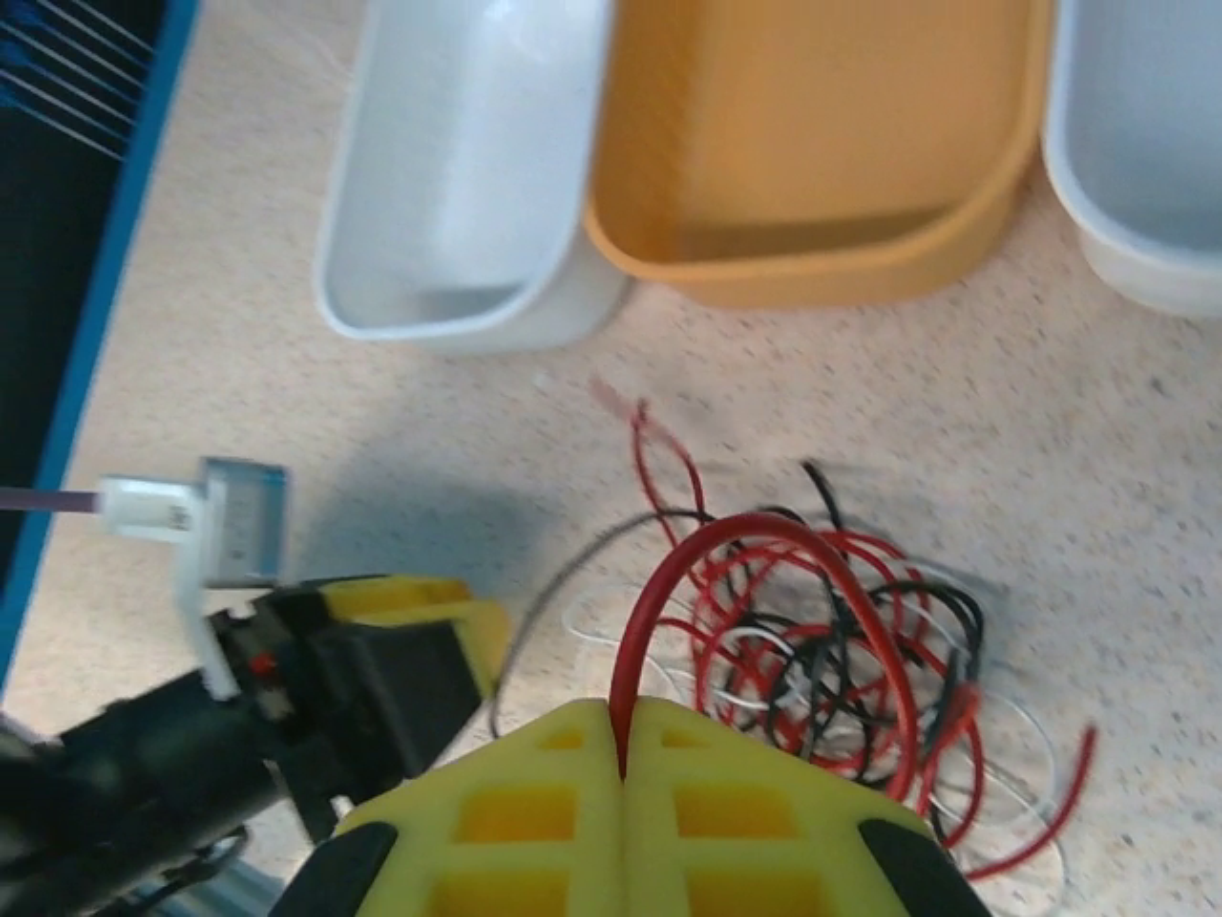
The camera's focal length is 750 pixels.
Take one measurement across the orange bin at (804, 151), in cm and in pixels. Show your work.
Actual span: about 15.9 cm
Opposite edges: (598, 153), (1032, 153)
Apparent span = 1032 - 598 = 434 px
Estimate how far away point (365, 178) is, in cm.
39.5
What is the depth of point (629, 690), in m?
0.087
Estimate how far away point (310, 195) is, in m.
0.506
